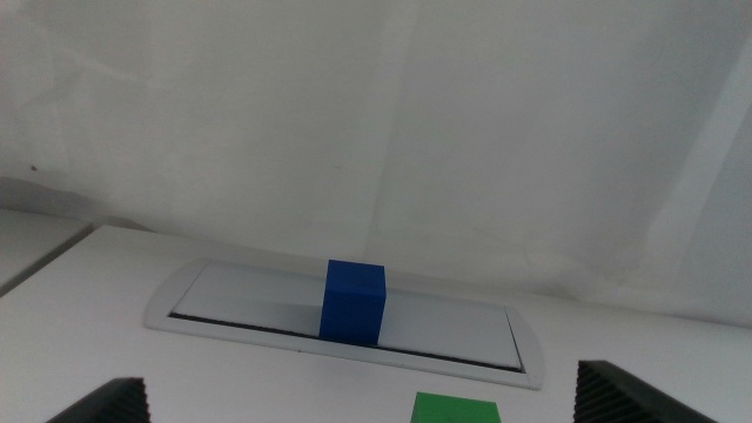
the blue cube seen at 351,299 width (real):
4.7 centimetres
